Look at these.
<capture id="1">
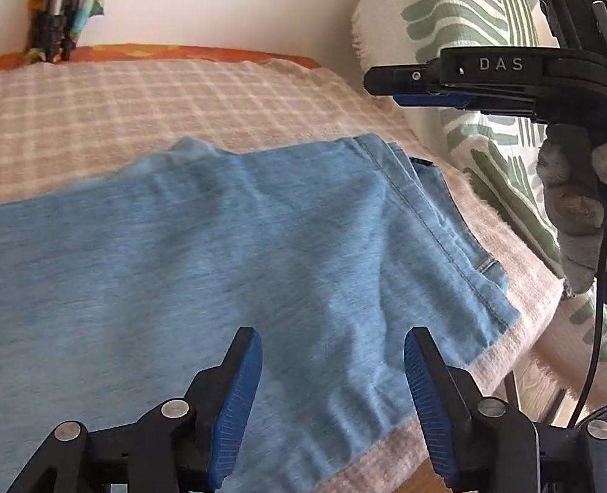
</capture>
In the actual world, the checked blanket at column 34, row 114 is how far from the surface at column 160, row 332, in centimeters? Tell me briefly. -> I get 29.1 cm.
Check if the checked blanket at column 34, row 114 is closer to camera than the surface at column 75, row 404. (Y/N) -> N
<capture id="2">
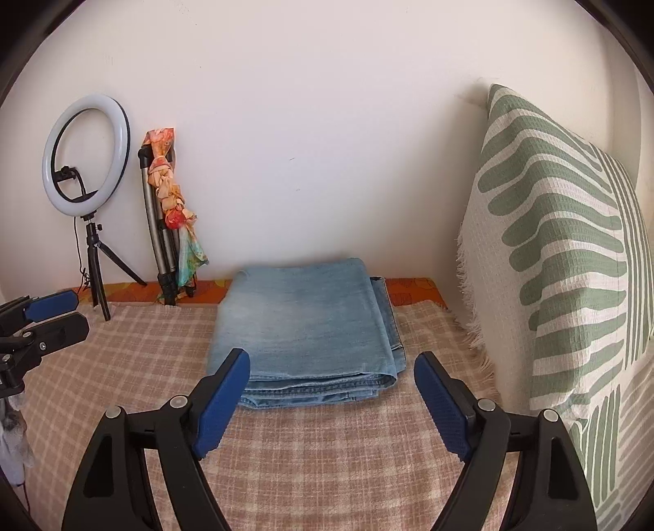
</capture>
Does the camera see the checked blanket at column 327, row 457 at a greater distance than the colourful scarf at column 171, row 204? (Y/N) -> N
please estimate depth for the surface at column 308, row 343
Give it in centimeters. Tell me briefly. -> The depth is 32.0 cm.
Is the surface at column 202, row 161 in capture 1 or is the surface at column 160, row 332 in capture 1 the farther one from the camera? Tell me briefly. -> It's the surface at column 202, row 161 in capture 1.
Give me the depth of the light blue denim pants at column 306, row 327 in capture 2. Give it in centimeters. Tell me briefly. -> Roughly 34.4 cm from the viewpoint.
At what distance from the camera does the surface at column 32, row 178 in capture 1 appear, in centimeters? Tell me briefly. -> It's 25.5 cm away.
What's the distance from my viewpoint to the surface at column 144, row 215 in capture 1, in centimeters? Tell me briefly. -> Around 25.4 cm.
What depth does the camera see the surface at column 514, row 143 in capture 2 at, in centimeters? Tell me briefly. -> I'd say 25.7 cm.
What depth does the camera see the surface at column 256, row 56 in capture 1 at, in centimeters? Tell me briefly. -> Maybe 63.8 cm.
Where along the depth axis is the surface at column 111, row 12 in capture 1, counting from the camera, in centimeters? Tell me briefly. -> The camera is 44.0 cm from the surface at column 111, row 12 in capture 1.
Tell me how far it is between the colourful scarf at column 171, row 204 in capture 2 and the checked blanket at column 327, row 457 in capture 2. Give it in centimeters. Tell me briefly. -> 41.8 cm
